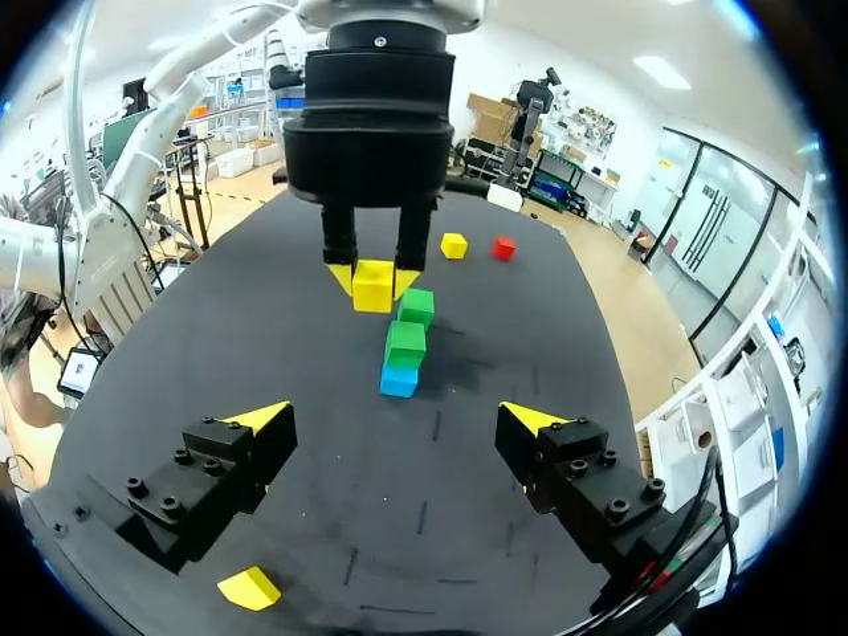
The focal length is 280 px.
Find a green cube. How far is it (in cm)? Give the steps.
Position in the image: (407, 337)
Endpoints: (404, 367), (408, 322)
Size in the image = √((408 − 404)² + (367 − 322)²) = 45 px
Physical size ≈ 3.9 cm
Distance = focal length × physical size / size in the image = 280 × 3.9 / 45 = 24.3 cm
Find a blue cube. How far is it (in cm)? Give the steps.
Position in the image: (399, 383)
Endpoints: (380, 379), (416, 384)
Size in the image = √((416 − 380)² + (384 − 379)²) = 36 px
Physical size ≈ 3.2 cm
Distance = focal length × physical size / size in the image = 280 × 3.2 / 36 = 24.9 cm
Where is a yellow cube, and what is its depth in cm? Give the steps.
Position in the image: (375, 274)
Endpoints: (372, 260), (372, 312)
Size in the image = 312 − 260 = 52 px
Physical size ≈ 4.2 cm
Distance = focal length × physical size / size in the image = 280 × 4.2 / 52 = 22.6 cm
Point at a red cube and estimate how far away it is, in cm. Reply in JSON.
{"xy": [505, 248], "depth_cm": 46.7}
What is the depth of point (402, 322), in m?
0.25
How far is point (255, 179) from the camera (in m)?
2.26
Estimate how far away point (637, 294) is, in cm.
219.3
